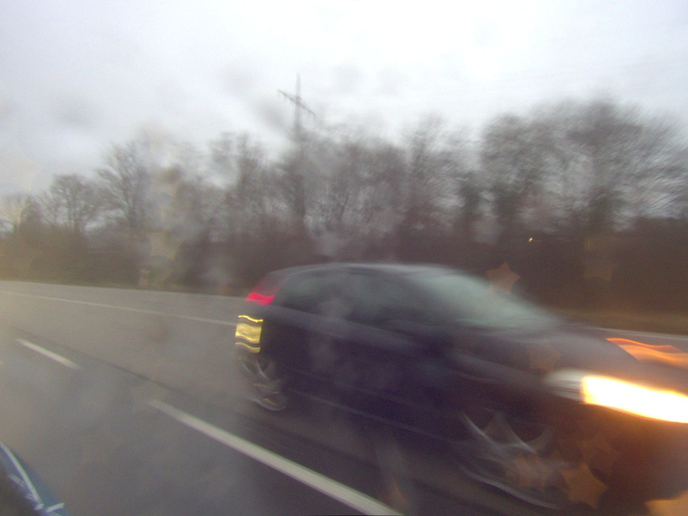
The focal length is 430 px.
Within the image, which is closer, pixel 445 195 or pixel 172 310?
pixel 172 310

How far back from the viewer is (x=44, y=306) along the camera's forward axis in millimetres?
15733

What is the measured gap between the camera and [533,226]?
17031mm

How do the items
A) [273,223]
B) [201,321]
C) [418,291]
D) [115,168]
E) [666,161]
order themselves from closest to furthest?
[418,291] < [201,321] < [666,161] < [273,223] < [115,168]

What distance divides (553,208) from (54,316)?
18.2 metres

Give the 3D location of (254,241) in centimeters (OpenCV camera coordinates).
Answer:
(-550, -98, 2670)

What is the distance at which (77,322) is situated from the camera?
11.3 metres

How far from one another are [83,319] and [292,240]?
45.5 ft

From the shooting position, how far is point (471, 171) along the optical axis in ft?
87.4

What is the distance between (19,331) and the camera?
983cm

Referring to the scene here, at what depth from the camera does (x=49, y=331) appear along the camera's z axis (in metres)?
9.73

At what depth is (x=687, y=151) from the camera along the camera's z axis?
1318 inches

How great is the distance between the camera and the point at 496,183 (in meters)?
27.9

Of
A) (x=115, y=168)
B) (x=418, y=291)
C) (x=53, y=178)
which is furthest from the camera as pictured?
(x=53, y=178)

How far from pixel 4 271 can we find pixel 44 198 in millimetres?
23452

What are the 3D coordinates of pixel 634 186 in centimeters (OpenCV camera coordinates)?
(1132, -270, 1622)

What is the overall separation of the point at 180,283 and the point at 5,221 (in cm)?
6634

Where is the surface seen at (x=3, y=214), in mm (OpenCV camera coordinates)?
(-56845, -7127, 73965)

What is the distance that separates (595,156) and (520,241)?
11899mm

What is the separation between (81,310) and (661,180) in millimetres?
20661

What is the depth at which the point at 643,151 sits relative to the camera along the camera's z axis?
86.1 ft

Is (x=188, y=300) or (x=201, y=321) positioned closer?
(x=201, y=321)

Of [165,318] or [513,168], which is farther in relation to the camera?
[513,168]
